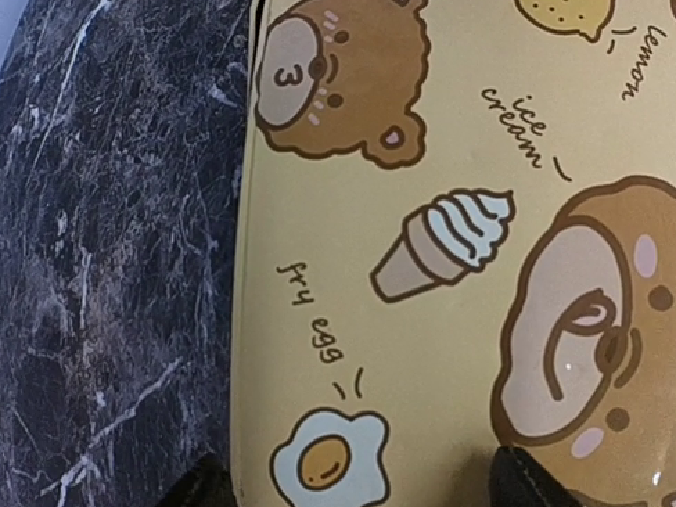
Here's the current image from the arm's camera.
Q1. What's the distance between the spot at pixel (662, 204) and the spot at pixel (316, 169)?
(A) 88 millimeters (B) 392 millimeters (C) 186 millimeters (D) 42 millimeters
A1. A

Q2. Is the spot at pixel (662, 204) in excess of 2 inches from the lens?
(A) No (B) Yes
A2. B

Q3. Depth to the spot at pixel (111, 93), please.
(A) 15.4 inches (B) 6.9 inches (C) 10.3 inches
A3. C

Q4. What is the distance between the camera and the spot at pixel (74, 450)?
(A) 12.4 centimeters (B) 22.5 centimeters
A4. B

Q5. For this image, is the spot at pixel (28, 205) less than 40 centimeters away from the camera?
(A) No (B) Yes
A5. B

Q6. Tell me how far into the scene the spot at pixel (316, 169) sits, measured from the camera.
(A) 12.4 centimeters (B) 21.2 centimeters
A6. A

